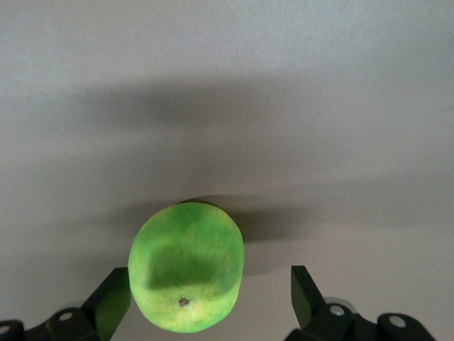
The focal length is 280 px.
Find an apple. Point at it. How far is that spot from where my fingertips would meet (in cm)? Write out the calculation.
Where the fingertips would meet: at (210, 271), depth ≈ 16.4 cm
Apple: at (186, 262), depth ≈ 16.1 cm
Ahead = object depth - fingertip depth = 16.1 - 16.4 = -0.3 cm
Right of the fingertips ≈ -1.4 cm
Down from the fingertips ≈ -0.6 cm
Straight-line distance = √(ahead² + right² + down²) = √((-0.3)² + (-1.4)² + (-0.6)²) = 1.6 cm
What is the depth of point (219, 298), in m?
0.163
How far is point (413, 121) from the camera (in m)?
0.179
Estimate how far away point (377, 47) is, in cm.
16.4
